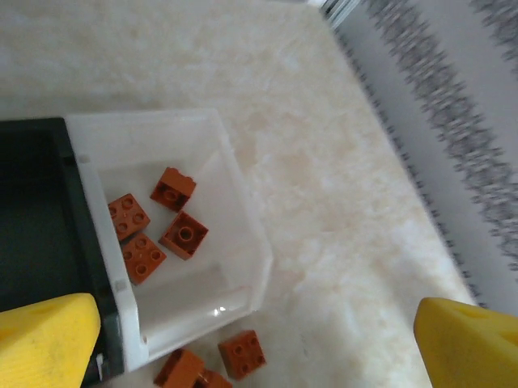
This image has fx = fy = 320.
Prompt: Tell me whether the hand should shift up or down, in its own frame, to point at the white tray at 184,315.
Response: Move down.

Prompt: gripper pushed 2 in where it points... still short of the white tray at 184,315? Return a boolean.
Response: True

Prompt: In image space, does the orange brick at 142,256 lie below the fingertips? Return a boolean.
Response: False.

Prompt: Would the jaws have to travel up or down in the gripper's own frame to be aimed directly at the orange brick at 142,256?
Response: The gripper should go down.

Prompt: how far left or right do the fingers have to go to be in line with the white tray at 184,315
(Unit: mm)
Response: Close to 55 mm to the left.

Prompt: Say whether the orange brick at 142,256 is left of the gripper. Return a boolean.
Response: True

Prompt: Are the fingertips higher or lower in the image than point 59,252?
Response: The fingertips are lower in the image.

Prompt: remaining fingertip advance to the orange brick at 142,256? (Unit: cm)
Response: The orange brick at 142,256 is 14.5 cm ahead.

